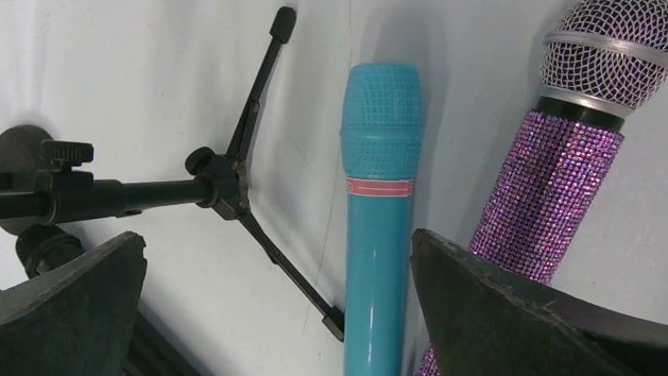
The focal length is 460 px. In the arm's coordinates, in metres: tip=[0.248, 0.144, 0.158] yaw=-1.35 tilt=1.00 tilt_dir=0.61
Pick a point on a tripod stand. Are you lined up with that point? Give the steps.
Tripod stand: at (41, 192)
Where the gripper would land if lowered vertically: (383, 218)
Error right in the image ≈ -0.107 m
Error up in the image ≈ 0.015 m
Image right, in the arm's axes = (cos(yaw), sin(yaw)) = (cos(-1.35), sin(-1.35)) = (0.219, -0.976)
Image up, in the arm's axes = (-sin(yaw), cos(yaw)) = (0.976, 0.219)
Move = error right × image right + error up × image up = -0.107 × (0.219, -0.976) + 0.015 × (0.976, 0.219) = (-0.009, 0.108) m
Goal = tip + move = (0.248, 0.144) + (-0.009, 0.108) = (0.239, 0.252) m
Length of the move = √((-0.009)² + 0.108²) = 0.108 m
Lined up (within 0.02 m)? 0.108 ≥ 0.02, so no
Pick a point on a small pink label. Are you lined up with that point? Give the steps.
Small pink label: at (360, 187)
Where the gripper would land if lowered vertically: (383, 218)
Error right in the image ≈ -0.012 m
Error up in the image ≈ 0.017 m
Image right, in the arm's axes = (cos(yaw), sin(yaw)) = (cos(-1.35), sin(-1.35)) = (0.219, -0.976)
Image up, in the arm's axes = (-sin(yaw), cos(yaw)) = (0.976, 0.219)
Move = error right × image right + error up × image up = -0.012 × (0.219, -0.976) + 0.017 × (0.976, 0.219) = (0.014, 0.015) m
Goal = tip + move = (0.248, 0.144) + (0.014, 0.015) = (0.262, 0.159) m
Length of the move = √(0.014² + 0.015²) = 0.021 m
Lined up (within 0.02 m)? 0.021 ≥ 0.02, so no
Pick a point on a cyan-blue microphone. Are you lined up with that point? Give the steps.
Cyan-blue microphone: at (382, 126)
Where the gripper would land if lowered vertically: (383, 218)
Error right in the image ≈ 0.003 m
Error up in the image ≈ 0.049 m
Image right, in the arm's axes = (cos(yaw), sin(yaw)) = (cos(-1.35), sin(-1.35)) = (0.219, -0.976)
Image up, in the arm's axes = (-sin(yaw), cos(yaw)) = (0.976, 0.219)
Move = error right × image right + error up × image up = 0.003 × (0.219, -0.976) + 0.049 × (0.976, 0.219) = (0.048, 0.008) m
Goal = tip + move = (0.248, 0.144) + (0.048, 0.008) = (0.296, 0.152) m
Length of the move = √(0.048² + 0.008²) = 0.049 m
Lined up (within 0.02 m)? 0.049 ≥ 0.02, so no
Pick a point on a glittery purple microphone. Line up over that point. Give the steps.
Glittery purple microphone: at (614, 41)
Where the gripper would land if lowered vertically: (383, 218)
Error right in the image ≈ 0.100 m
Error up in the image ≈ 0.075 m
Image right, in the arm's axes = (cos(yaw), sin(yaw)) = (cos(-1.35), sin(-1.35)) = (0.219, -0.976)
Image up, in the arm's axes = (-sin(yaw), cos(yaw)) = (0.976, 0.219)
Move = error right × image right + error up × image up = 0.100 × (0.219, -0.976) + 0.075 × (0.976, 0.219) = (0.095, -0.081) m
Goal = tip + move = (0.248, 0.144) + (0.095, -0.081) = (0.343, 0.063) m
Length of the move = √(0.095² + (-0.081)²) = 0.125 m
Lined up already (within 0.02 m)? 0.125 ≥ 0.02, so no
